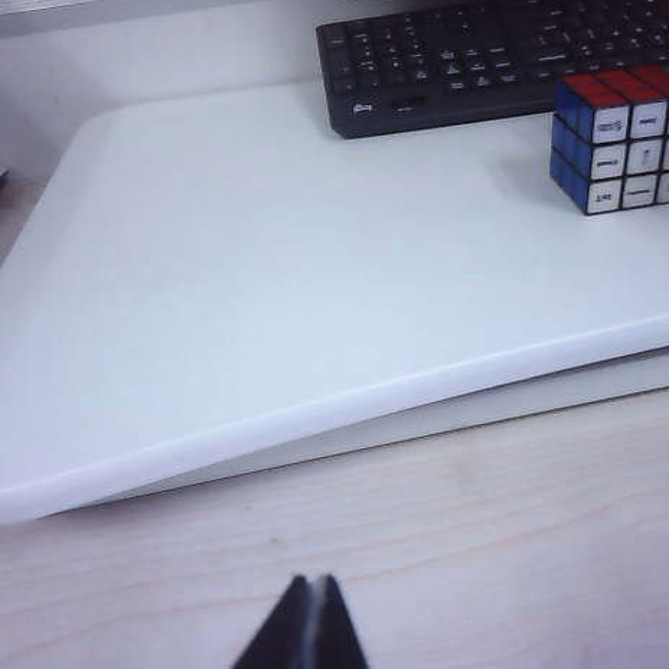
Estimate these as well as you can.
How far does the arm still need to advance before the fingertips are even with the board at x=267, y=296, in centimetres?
22.5 cm
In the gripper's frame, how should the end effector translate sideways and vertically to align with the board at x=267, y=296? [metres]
Left: 0.049 m and down: 0.064 m
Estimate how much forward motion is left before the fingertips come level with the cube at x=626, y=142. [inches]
10.8 in
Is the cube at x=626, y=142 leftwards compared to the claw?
No
